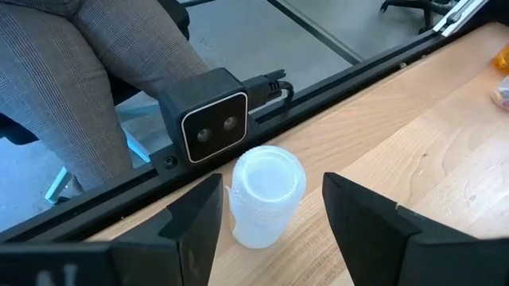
Query: To get the tool pointing straight at the white medicine bottle at 266,195, which way do I go and by how much?
Result: 0.2 inches to the left and 0.2 inches down
Query: How much distance separates the camera from the white medicine bottle at 266,195?
Result: 4.3 inches
